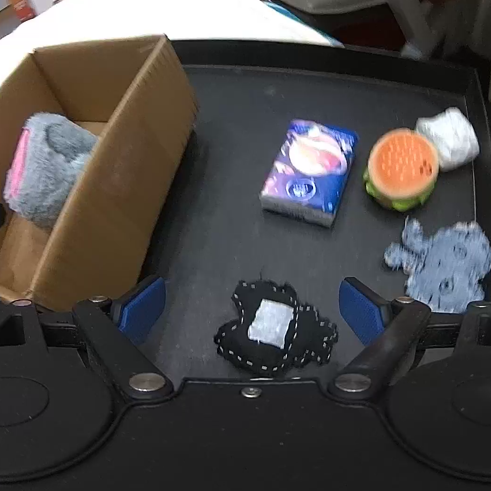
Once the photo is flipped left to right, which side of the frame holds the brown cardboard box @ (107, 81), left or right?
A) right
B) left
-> A
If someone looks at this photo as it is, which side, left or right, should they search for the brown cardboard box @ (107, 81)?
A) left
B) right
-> A
